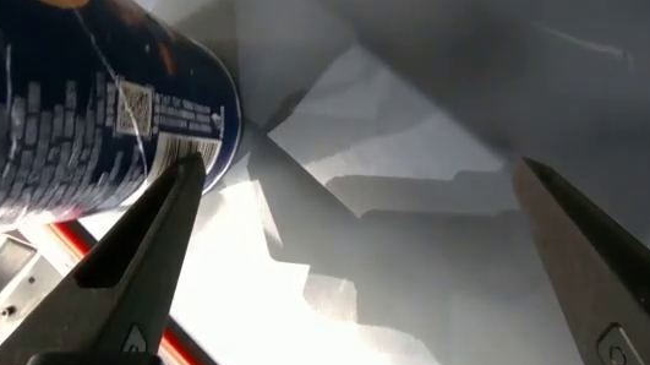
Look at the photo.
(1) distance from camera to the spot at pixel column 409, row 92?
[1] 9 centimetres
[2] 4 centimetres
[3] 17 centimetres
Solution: [3]
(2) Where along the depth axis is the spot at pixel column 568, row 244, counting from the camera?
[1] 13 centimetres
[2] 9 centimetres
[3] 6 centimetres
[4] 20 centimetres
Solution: [2]
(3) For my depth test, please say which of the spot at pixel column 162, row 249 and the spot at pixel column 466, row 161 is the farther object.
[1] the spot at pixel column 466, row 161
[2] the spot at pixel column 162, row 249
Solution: [1]
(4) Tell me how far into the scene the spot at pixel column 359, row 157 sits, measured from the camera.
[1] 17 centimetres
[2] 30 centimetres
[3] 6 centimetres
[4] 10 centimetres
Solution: [1]
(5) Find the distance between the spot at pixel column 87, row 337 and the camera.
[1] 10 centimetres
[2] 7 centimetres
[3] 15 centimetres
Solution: [2]
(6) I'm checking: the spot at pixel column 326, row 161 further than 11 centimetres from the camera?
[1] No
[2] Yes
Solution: [2]
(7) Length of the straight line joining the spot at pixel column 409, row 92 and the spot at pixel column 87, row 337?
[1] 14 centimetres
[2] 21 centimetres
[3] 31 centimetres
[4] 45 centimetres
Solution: [1]
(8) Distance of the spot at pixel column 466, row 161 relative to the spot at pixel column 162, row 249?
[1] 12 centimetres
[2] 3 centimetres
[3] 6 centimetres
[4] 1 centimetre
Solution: [1]
